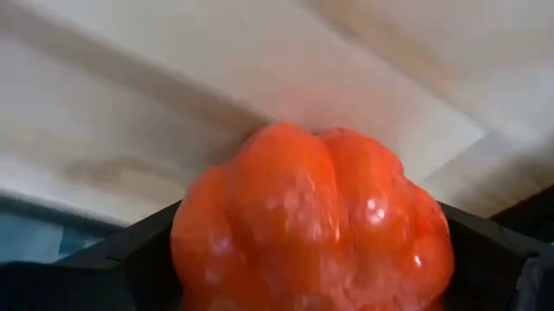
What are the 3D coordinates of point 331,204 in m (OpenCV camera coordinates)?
(0.011, 0.011, 0.065)

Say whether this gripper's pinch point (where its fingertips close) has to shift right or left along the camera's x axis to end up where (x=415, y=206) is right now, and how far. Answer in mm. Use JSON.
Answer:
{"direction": "right", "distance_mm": 23}

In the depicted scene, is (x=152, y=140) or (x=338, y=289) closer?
(x=338, y=289)

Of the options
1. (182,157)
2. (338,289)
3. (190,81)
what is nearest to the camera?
(338,289)

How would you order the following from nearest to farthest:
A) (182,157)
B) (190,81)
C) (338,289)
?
1. (338,289)
2. (190,81)
3. (182,157)

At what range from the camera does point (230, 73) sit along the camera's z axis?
3.28 inches

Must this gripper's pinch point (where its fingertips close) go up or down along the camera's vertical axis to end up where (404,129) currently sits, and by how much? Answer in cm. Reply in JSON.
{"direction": "up", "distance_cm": 2.8}

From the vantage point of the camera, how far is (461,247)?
2.99 inches

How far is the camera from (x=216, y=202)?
7.1 centimetres

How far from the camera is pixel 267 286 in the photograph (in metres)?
0.063

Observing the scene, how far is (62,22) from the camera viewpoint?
0.237 feet

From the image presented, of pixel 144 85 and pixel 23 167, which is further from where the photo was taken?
pixel 23 167

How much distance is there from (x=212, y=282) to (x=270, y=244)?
17 mm

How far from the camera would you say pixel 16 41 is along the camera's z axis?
0.248 feet

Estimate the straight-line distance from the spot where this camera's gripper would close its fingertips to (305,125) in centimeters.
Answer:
3.2

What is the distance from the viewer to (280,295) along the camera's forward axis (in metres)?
0.062

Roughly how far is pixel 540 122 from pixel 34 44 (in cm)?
16.1

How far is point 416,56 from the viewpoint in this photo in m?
0.080

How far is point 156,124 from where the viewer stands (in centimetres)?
9.6

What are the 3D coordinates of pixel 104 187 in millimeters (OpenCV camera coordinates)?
(-77, 13, 120)

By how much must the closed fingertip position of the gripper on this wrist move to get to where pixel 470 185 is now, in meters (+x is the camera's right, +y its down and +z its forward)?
(0.072, -0.006, 0.013)

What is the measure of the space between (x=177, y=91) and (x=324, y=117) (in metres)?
0.048

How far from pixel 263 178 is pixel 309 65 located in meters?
0.038

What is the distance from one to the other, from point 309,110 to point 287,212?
0.042 m

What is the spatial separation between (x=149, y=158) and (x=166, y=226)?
42mm

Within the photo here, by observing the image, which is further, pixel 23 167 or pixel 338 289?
pixel 23 167

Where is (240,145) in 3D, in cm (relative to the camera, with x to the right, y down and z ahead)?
(-1.6, -0.4, 10.4)
